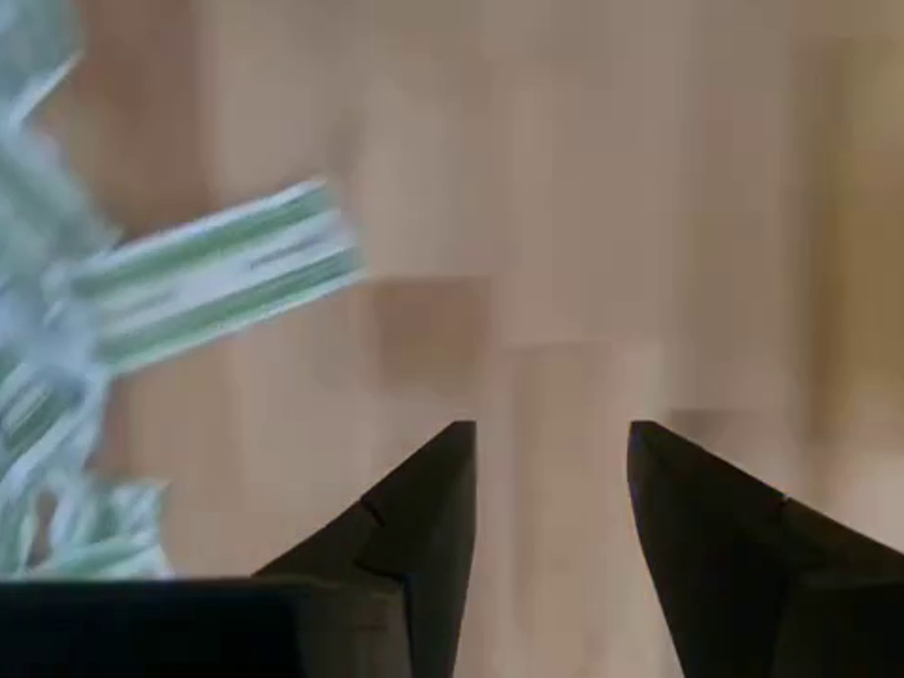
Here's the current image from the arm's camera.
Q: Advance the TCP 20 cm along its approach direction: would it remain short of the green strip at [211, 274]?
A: Nope
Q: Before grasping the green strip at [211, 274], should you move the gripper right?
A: Nope
